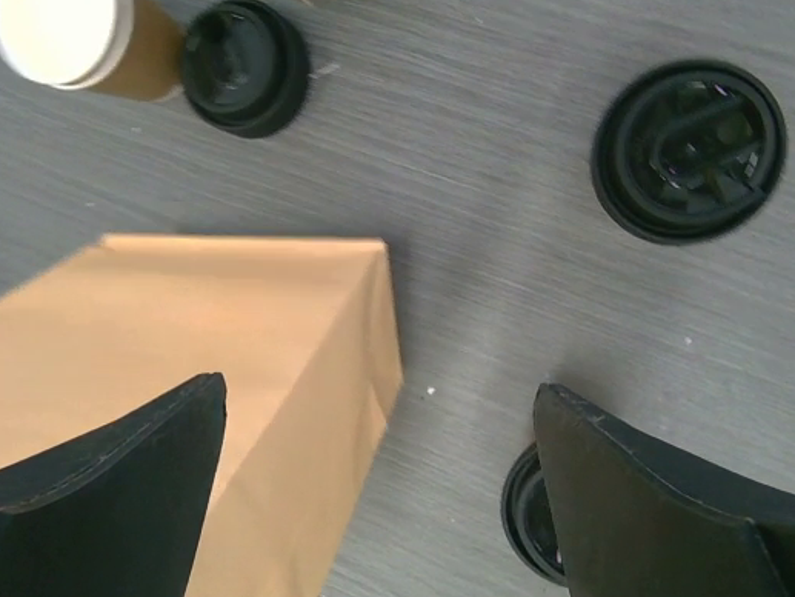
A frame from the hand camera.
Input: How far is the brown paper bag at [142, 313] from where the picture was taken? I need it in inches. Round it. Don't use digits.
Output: Thirteen inches
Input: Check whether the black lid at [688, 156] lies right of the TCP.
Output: Yes
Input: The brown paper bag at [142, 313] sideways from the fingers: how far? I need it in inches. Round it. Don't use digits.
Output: Left by five inches
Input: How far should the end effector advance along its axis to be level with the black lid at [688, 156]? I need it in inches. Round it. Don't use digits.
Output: Six inches
